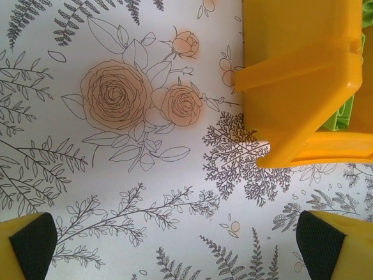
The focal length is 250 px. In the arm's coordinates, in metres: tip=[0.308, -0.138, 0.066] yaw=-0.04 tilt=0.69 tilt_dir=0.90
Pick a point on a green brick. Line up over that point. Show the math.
Green brick: at (347, 113)
Where the gripper would land: (133, 201)
Offset right in the image ≈ 0.139 m
Offset up in the image ≈ 0.053 m
Image right, in the arm's axes = (cos(yaw), sin(yaw)) = (cos(-0.04), sin(-0.04)) = (0.999, -0.040)
Image up, in the arm's axes = (-sin(yaw), cos(yaw)) = (0.040, 0.999)
Move = offset right * image right + offset up * image up = 0.139 * (0.999, -0.040) + 0.053 * (0.040, 0.999) = (0.141, 0.047) m
Goal = tip + move = (0.308, -0.138) + (0.141, 0.047) = (0.449, -0.091) m
Length of the move = sqrt(0.141^2 + 0.047^2) = 0.149 m
Lined up to begin with (within 0.02 m)? 0.149 >= 0.02, so no
